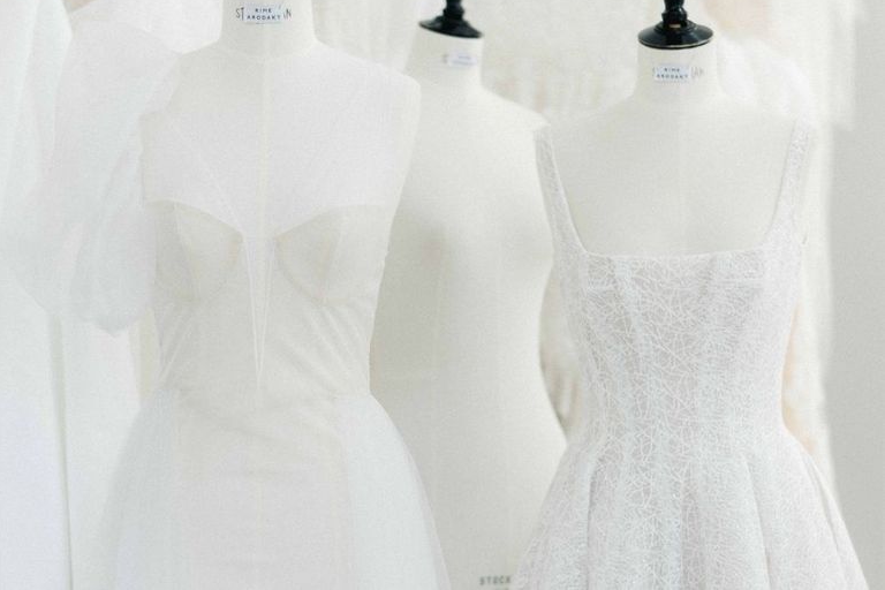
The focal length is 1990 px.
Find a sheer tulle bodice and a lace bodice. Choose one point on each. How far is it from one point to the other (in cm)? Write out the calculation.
Sheer tulle bodice: at (258, 289), depth ≈ 256.9 cm
Lace bodice: at (682, 326), depth ≈ 264.5 cm
Offset across the image ≈ 56.1 cm
Depth offset = 264.5 - 256.9 = 7.6 cm
Total distance = √(offset across the image² + depth offset²) = √(56.1² + 7.6²) = 56.6 cm
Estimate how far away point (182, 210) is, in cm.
255.6
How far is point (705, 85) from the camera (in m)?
2.73
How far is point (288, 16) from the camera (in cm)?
264.5
